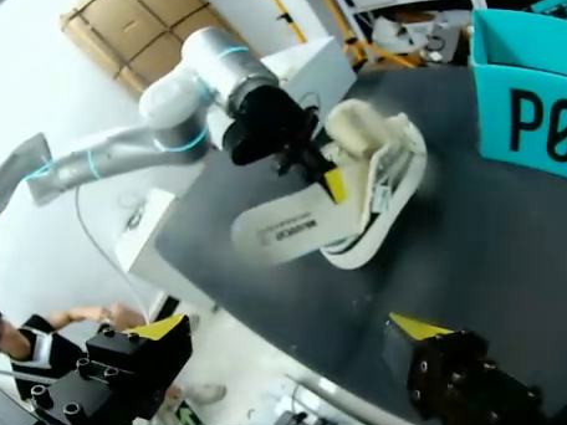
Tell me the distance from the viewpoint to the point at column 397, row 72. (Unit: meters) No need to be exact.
Its depth is about 0.56 meters.
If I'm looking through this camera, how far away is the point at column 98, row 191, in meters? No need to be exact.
About 1.25 meters from the camera.
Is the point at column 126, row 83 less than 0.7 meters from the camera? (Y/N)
N
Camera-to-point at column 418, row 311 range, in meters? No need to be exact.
Its depth is about 0.25 meters.
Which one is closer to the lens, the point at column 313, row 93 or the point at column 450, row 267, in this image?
That would be the point at column 450, row 267.
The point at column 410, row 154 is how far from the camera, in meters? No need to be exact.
Depth: 0.33 meters.
